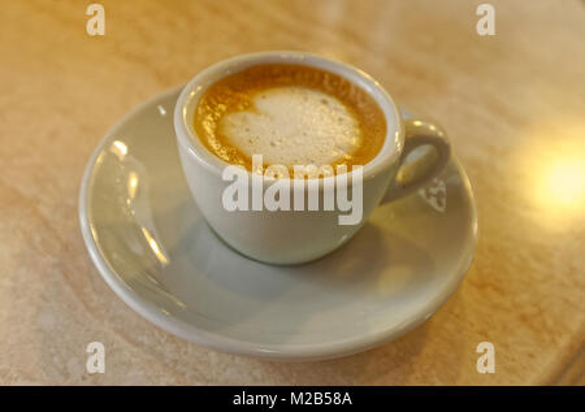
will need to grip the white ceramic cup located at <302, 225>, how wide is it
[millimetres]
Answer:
60 mm
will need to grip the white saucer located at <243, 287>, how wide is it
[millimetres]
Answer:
111 mm
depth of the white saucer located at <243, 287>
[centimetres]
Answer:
24.6 cm
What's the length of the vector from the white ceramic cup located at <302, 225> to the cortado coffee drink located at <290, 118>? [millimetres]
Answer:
44 mm
